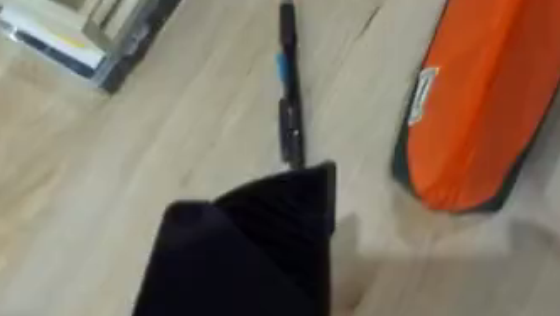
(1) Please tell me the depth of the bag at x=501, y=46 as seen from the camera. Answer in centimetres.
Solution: 31.5 cm.
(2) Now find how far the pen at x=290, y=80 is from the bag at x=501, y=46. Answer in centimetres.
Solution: 15.6 cm.
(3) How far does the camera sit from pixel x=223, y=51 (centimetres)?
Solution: 44.8 cm.
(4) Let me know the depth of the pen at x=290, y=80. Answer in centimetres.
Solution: 42.6 cm.
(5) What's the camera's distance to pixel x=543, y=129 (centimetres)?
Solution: 38.7 cm.
